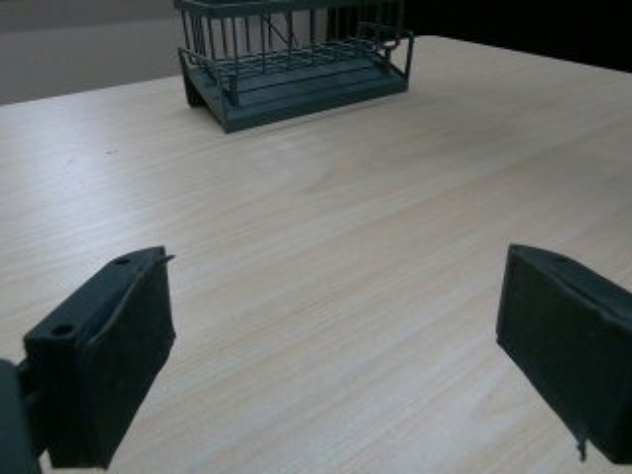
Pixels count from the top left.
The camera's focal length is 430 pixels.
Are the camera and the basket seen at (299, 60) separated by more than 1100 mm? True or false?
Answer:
False.
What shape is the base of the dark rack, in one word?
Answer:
Rectangular
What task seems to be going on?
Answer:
The open gripper seems to be facing a rack on a table, but the exact task isn't clear.
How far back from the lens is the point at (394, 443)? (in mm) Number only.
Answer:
156
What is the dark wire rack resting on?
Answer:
The dark wire rack is on a light wood-grain table.
